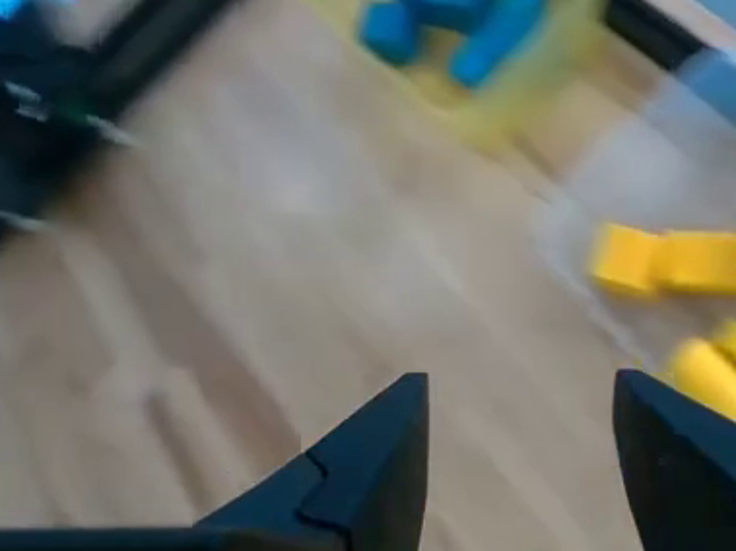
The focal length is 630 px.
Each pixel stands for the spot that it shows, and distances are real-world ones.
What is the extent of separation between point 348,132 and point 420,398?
385 millimetres

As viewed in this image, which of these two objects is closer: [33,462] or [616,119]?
[616,119]

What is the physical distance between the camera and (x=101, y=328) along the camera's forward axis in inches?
20.17

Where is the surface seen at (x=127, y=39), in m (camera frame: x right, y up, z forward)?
(-0.201, 0.201, 0.576)

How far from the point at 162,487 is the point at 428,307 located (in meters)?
0.220

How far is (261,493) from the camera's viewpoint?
0.221ft

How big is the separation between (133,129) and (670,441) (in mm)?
558

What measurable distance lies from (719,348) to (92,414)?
429mm

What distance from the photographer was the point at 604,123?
1.229 feet

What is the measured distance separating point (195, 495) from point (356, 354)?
14.4cm

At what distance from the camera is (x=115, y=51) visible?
577mm

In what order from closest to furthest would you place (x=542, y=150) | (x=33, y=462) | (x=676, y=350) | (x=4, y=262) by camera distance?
(x=676, y=350)
(x=542, y=150)
(x=33, y=462)
(x=4, y=262)

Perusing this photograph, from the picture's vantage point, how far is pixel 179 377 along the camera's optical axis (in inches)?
18.33

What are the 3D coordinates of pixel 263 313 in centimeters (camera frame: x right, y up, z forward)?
(-6.9, -2.6, 44.9)

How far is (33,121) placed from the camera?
1.753ft

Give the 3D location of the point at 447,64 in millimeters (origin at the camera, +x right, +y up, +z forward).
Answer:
(56, 146, 437)

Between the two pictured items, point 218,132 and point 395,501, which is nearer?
point 395,501

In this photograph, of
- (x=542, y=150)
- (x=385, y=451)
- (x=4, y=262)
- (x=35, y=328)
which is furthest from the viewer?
(x=4, y=262)

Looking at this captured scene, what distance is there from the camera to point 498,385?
359 millimetres

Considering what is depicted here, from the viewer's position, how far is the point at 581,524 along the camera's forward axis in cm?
31.7

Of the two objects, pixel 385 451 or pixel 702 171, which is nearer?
pixel 385 451

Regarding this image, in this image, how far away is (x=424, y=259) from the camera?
1.325 ft

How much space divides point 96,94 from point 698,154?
0.478 metres
